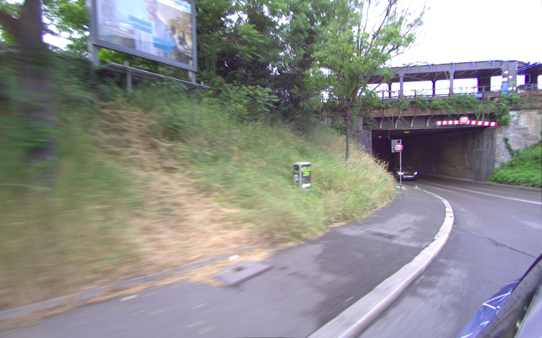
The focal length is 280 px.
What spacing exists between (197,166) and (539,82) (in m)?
25.6

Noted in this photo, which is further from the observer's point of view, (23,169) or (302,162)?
(302,162)

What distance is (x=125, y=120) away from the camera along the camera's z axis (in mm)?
7580

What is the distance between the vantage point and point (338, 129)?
68.4 ft

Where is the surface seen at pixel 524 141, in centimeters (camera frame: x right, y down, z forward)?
(1856, -170, 2026)

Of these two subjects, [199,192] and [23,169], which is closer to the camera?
[23,169]

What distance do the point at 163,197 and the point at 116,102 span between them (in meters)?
4.50

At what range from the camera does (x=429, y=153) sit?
31463 mm

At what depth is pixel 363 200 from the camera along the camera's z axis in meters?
7.49

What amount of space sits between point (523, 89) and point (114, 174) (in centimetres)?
2769

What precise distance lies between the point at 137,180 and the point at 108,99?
16.3ft

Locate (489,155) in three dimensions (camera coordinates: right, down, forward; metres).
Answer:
(16.98, -0.78, 21.39)

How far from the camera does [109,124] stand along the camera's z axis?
7.11 m

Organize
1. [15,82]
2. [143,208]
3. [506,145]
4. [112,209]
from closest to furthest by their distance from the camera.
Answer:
[112,209] → [143,208] → [15,82] → [506,145]

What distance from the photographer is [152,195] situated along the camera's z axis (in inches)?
198

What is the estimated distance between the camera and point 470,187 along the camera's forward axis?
18.0 m

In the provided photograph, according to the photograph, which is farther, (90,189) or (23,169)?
(90,189)

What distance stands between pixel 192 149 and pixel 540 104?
82.0 feet

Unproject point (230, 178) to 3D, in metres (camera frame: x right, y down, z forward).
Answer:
(-0.84, 0.29, 6.32)

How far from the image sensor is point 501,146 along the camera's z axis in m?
20.5

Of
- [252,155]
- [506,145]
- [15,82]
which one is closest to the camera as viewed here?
[15,82]

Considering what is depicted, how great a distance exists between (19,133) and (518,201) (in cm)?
1674

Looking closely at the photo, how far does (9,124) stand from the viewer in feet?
11.4
